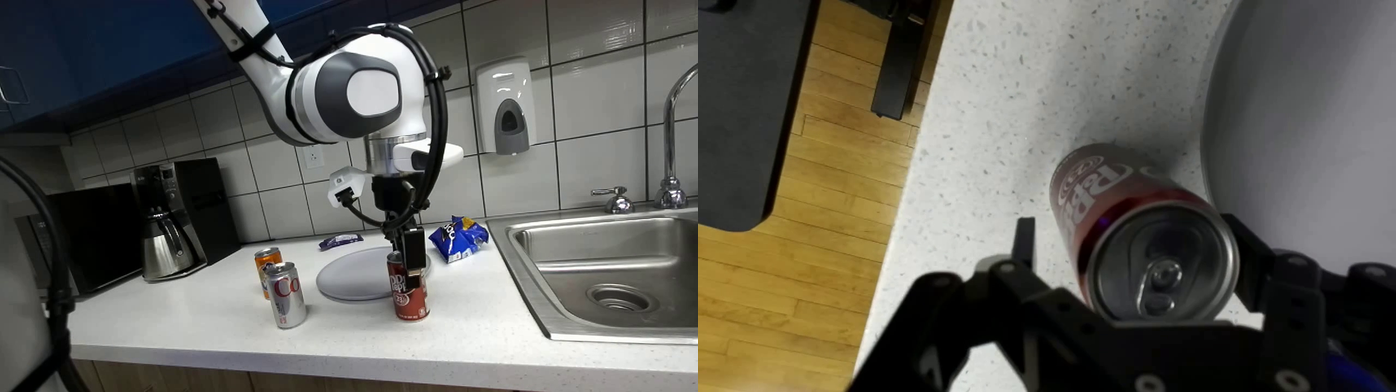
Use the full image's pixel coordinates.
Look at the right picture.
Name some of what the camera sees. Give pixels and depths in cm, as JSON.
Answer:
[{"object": "grey plate", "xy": [1303, 125], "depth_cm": 23.4}, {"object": "red Dr Pepper can", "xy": [1139, 228], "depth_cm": 13.2}]

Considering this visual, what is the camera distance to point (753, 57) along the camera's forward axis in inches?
10.47

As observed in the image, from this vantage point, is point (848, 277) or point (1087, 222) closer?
point (1087, 222)

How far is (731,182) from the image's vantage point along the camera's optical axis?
0.286m

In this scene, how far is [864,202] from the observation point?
1.092 metres

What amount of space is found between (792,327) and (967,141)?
1.268 meters

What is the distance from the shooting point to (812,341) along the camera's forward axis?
1194 mm

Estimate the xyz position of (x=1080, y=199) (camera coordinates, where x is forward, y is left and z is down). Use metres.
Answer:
(0.161, -0.012, 0.003)

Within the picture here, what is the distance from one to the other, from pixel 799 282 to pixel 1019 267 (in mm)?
1260

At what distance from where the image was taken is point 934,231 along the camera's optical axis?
230 millimetres

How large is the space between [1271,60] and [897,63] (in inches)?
34.79

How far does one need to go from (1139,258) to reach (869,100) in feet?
3.422

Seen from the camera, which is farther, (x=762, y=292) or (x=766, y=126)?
(x=762, y=292)

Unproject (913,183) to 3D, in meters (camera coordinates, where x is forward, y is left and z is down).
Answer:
(0.221, 0.076, -0.004)

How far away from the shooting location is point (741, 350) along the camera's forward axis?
117.0cm

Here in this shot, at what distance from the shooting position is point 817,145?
1034mm

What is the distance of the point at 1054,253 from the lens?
0.243 metres

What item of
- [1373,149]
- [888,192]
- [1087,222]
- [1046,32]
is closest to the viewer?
[1087,222]
